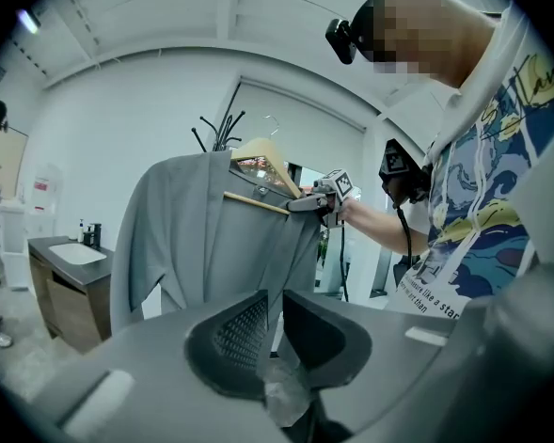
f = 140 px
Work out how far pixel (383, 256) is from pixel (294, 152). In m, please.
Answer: About 1.91 m.
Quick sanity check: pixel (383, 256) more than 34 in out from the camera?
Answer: Yes.
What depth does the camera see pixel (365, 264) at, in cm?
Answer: About 125 cm.
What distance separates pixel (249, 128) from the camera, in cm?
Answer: About 113 cm.
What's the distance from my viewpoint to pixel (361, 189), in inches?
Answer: About 56 in.
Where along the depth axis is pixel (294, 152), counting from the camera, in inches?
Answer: About 48 in.
